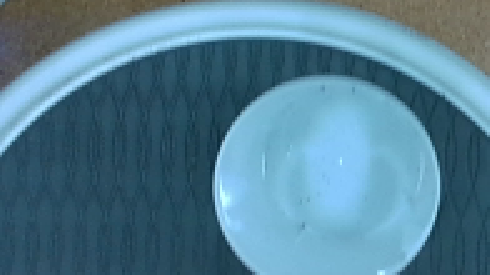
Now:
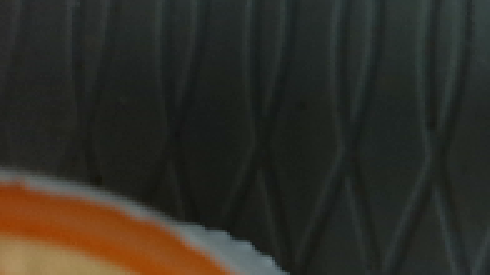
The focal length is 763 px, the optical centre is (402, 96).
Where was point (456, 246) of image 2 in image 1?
out of view
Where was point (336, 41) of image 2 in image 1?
[474, 262]
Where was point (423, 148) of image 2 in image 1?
out of view
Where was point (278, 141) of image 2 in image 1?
out of view
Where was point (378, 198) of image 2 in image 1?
out of view
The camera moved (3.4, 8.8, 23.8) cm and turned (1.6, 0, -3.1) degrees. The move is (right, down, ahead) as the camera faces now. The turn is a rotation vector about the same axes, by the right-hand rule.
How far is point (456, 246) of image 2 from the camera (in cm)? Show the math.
Same point in image 1: out of view, so can't triangulate
Depth by eye ~ 8.6 cm
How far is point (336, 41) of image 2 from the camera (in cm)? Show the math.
Same point in image 1: (474, 262)
Lens distortion: small
Without the rotation = (474, 262) rotated by (-1.6, 0, 3.1) degrees = (465, 288)
Disparity in y = 288 - 41 = 247 px
Pixels from centre = 288 - 96 = 192 px
Depth = (focal length * move down - pixels from centre * move ahead) / disparity = (763 * 8.8 - 192 * 23.8) / 247 = (6714.4 - 4569.6) / 247 = 2144.8 / 247 = 8.7 cm
